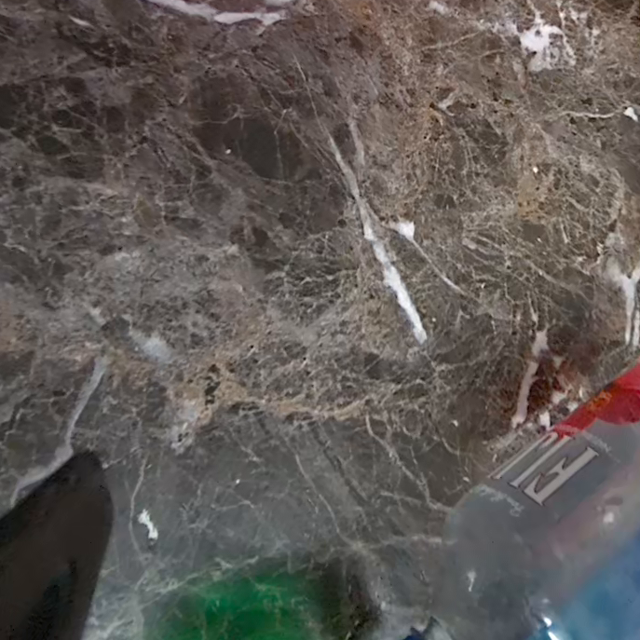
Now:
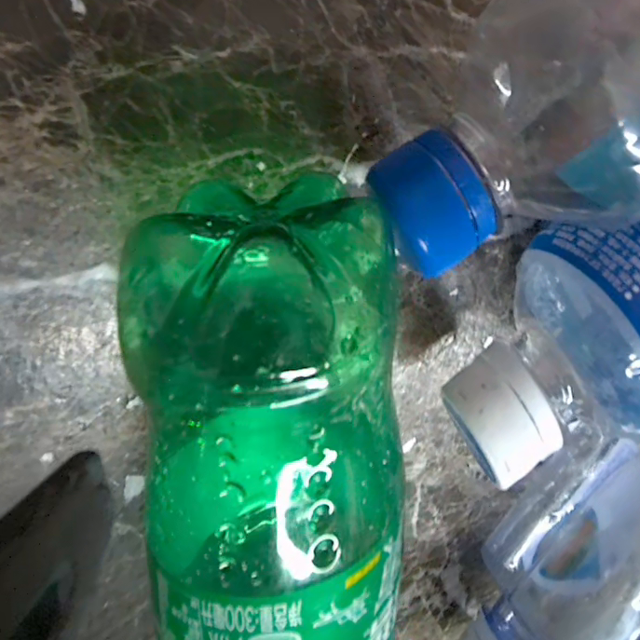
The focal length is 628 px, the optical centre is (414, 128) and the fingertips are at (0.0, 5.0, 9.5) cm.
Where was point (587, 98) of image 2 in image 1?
[529, 628]
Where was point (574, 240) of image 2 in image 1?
out of view
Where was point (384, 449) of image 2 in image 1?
out of view
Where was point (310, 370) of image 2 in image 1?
out of view
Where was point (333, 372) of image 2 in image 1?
out of view
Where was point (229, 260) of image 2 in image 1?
out of view
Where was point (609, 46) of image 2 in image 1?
[544, 581]
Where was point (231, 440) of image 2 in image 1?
out of view
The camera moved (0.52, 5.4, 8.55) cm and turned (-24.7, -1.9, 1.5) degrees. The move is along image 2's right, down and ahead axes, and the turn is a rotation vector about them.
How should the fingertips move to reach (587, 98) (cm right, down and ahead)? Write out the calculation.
Match in image 1: (529, 628)
Lens distortion: small, but non-square pixels can throw off triangulation
Depth by eye ≈ 14.2 cm
Right of the camera = (x - centre x) · depth / focal length = (587 - 414) · 14.2 / 628 = 3.9 cm
Down from the camera = (y - centre y) · depth / focal length = (98 - 128) · 14.2 / 628 = -0.7 cm
Offset = (right, down, depth) - fingertips = (3.9, -0.7, 14.2) - (0.0, 5.0, 9.5) = (3.9, -5.7, 4.7) cm
Between the fingers? no
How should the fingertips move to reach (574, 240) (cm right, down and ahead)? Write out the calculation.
Match in image 1: out of view, so can't triangulate
Depth by eye ≈ 17.7 cm
Right of the camera ≈ 4.5 cm
Down from the camera ≈ 3.0 cm
Offset = (right, down, depth) - fingertips = (4.5, 3.0, 17.7) - (0.0, 5.0, 9.5) = (4.5, -2.0, 8.2) cm
Between the fingers? no
